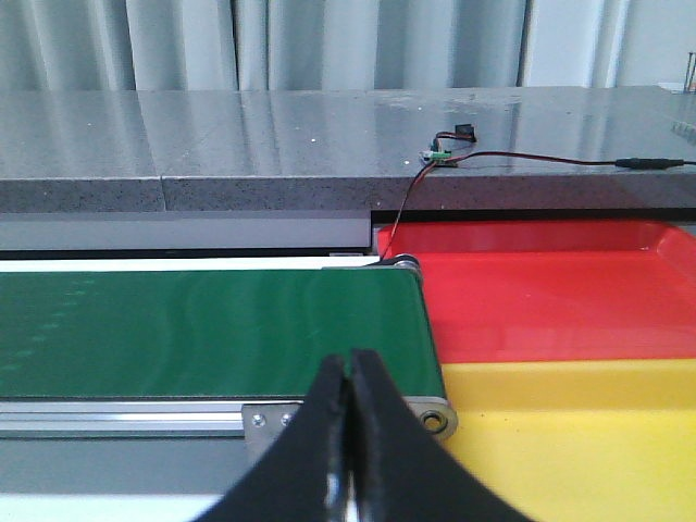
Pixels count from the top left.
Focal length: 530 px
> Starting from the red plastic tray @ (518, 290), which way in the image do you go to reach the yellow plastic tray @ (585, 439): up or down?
down
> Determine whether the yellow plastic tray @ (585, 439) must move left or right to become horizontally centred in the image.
left
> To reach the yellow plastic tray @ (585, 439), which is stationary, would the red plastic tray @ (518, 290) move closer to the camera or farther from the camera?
closer
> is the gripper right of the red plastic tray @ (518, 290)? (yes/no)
no
